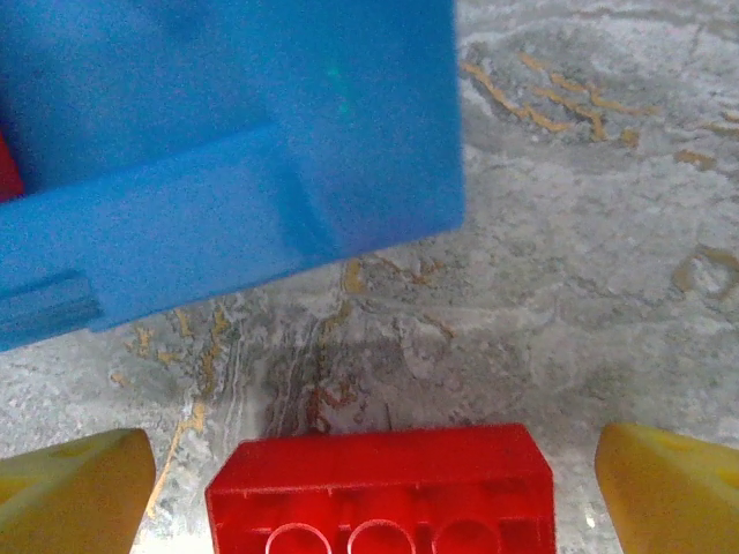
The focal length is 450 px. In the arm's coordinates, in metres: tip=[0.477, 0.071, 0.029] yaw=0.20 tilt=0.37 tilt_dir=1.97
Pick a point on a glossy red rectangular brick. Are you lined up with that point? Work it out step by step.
Glossy red rectangular brick: at (381, 486)
Where the gripper would land: (376, 448)
Offset right in the image ≈ 0.002 m
Offset up in the image ≈ -0.002 m
Image right, in the arm's axes = (cos(yaw), sin(yaw)) = (cos(0.20), sin(0.20)) = (0.980, 0.199)
Image up, in the arm's axes = (-sin(yaw), cos(yaw)) = (-0.199, 0.980)
Move = offset right × image right + offset up × image up = 0.002 × (0.980, 0.199) + (-0.002) × (-0.199, 0.980) = (0.002, -0.002) m
Target = tip + move = (0.477, 0.071) + (0.002, -0.002) = (0.479, 0.069) m
Length of the move = √(0.002² + (-0.002)²) = 0.003 m
Lined up (within 0.02 m)? 0.003 < 0.02, so yes
